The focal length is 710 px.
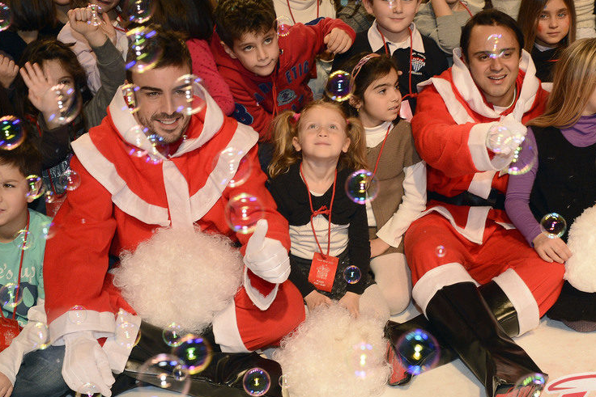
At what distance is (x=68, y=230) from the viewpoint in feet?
8.74

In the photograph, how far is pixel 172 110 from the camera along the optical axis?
268cm

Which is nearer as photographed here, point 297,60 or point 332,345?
point 332,345

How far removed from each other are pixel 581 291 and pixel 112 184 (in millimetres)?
1915

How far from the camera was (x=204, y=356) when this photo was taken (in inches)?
104

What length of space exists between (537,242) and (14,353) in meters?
2.05

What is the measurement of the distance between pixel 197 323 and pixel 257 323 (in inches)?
8.7

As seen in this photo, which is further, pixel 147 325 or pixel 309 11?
pixel 309 11

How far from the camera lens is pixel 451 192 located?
3.10 meters

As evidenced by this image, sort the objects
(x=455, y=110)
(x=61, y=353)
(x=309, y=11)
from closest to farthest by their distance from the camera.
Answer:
(x=61, y=353)
(x=455, y=110)
(x=309, y=11)

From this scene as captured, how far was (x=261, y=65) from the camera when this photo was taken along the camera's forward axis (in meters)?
3.20

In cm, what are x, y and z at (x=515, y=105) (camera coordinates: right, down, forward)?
(94, -40, 308)

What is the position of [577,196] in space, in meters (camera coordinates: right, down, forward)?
(1.16, -0.01, 2.97)

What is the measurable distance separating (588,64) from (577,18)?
1339 millimetres

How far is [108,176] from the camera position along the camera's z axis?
2691 mm

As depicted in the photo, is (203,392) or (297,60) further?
(297,60)

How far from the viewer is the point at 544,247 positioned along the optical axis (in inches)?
113

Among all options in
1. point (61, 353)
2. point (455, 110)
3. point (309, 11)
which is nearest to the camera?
point (61, 353)

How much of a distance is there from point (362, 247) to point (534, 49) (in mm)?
1479

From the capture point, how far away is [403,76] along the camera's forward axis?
3486mm

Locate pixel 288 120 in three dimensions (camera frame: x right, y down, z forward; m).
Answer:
(-0.04, -0.34, 3.05)

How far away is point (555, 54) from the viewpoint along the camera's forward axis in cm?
357

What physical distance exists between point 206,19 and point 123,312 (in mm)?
1486
